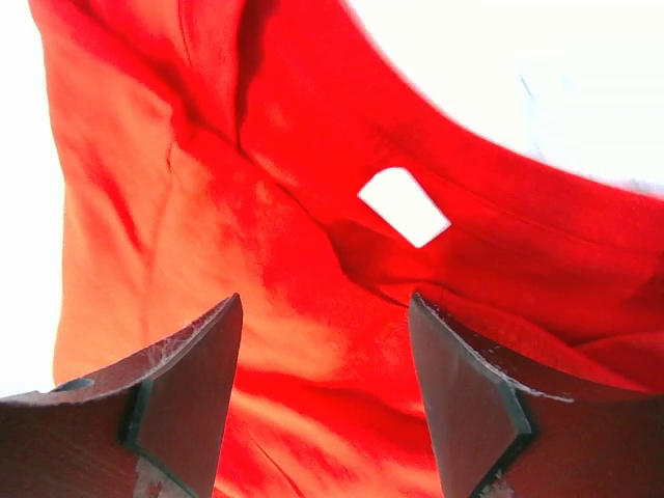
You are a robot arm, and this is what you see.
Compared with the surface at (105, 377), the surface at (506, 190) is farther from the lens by 4.1 cm.
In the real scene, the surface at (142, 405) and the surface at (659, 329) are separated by 13.8 cm, point to point.
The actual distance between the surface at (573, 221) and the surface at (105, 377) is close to 12.5 cm.
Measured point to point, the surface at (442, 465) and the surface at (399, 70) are 11.3 cm apart.
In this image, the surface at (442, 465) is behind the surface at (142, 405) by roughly 3.8 cm.
